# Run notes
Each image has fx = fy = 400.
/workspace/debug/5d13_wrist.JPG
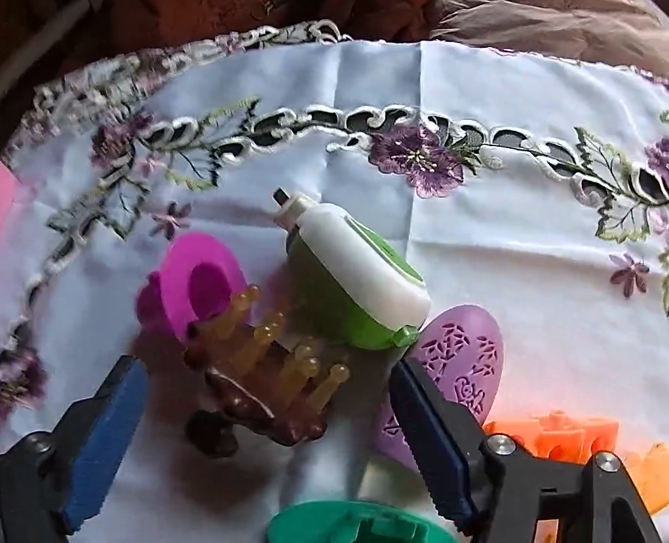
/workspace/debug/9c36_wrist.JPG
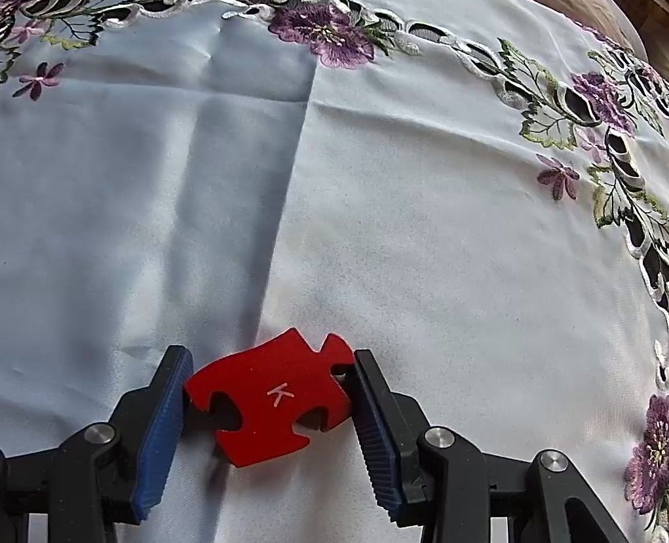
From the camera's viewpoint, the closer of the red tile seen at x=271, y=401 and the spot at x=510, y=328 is the red tile seen at x=271, y=401.
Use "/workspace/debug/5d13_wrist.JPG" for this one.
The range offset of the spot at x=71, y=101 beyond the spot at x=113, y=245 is 97 mm.
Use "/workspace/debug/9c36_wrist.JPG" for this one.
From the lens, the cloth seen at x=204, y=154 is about 147 mm away.
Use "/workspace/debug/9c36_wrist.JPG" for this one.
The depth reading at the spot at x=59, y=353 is 107 mm.
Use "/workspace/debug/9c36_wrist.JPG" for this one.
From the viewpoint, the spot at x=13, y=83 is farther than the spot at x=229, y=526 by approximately 40 mm.
